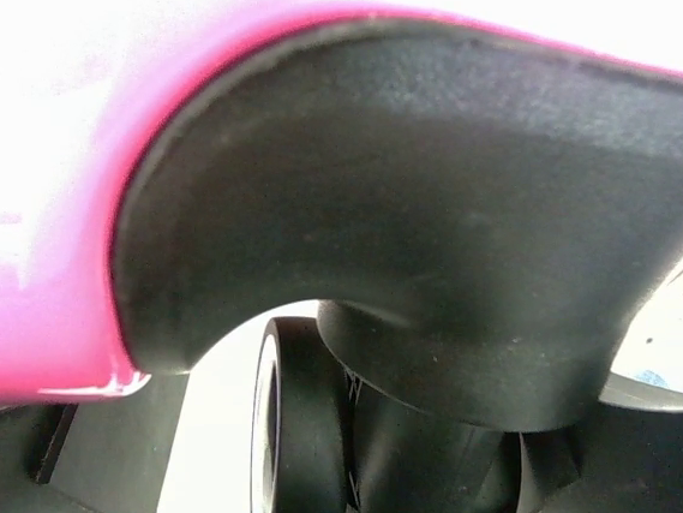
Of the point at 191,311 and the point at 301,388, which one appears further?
the point at 301,388

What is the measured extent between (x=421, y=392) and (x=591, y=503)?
0.032m

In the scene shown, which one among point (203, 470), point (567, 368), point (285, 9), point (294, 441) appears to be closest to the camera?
point (285, 9)

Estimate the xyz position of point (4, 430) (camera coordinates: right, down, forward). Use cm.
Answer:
(-4.8, 2.5, 6.6)

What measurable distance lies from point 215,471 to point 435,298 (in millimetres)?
322

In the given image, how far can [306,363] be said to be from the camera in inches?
3.55

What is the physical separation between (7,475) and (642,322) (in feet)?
1.213

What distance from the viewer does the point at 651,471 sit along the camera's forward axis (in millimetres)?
56

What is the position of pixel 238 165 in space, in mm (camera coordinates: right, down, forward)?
(-10, -9, 45)

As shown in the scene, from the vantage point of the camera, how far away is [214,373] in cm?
29.7

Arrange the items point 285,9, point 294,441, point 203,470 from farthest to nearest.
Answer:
point 203,470, point 294,441, point 285,9

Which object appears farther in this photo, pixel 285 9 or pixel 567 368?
pixel 567 368

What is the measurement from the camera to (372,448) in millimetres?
82

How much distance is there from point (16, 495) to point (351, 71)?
76 mm

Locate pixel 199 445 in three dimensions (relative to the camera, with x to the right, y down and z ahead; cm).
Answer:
(-9.5, 12.6, 31.5)

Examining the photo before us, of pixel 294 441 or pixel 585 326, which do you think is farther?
pixel 294 441

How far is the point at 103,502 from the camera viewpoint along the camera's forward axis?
0.092 metres

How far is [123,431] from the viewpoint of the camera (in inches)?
3.95

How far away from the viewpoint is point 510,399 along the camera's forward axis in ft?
0.199

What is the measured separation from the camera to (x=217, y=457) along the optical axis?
0.321m

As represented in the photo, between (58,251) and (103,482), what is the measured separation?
0.212ft

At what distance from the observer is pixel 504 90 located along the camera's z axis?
4.1 cm
